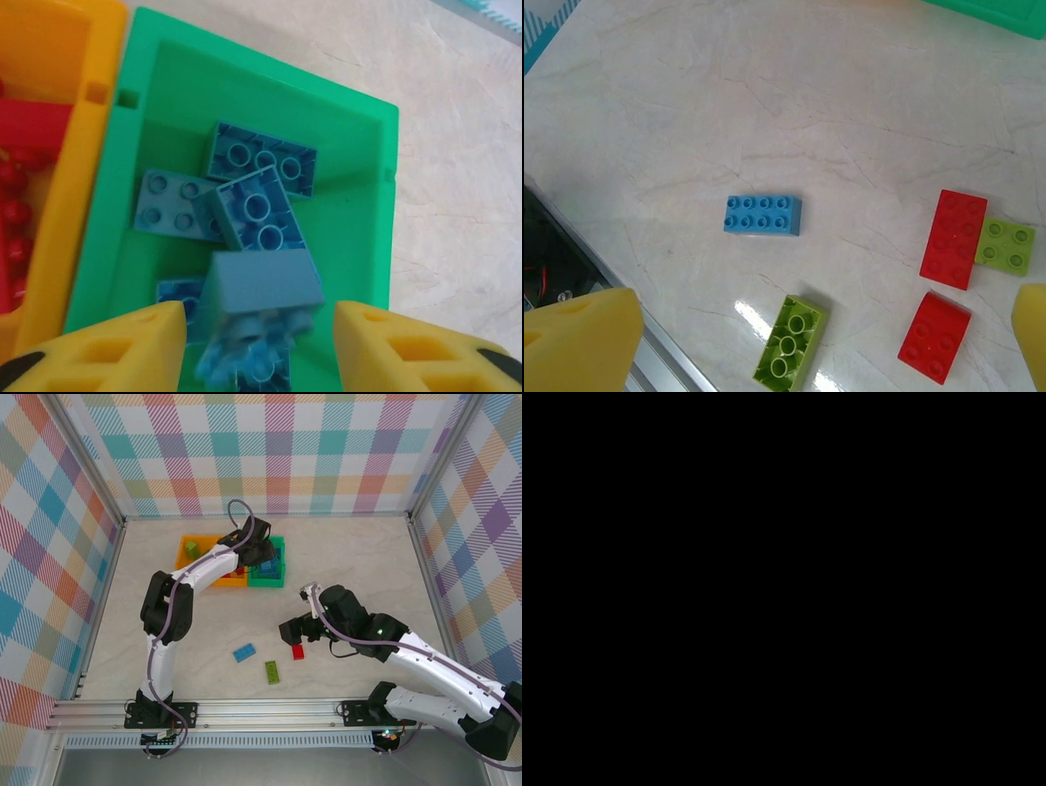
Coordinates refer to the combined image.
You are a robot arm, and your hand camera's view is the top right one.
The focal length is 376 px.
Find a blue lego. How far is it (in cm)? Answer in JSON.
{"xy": [763, 215], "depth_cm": 31.3}
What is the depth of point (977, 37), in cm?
31.7
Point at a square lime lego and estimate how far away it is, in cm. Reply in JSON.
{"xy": [1006, 245], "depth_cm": 24.2}
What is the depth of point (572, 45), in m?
0.531
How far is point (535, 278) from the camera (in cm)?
39.1
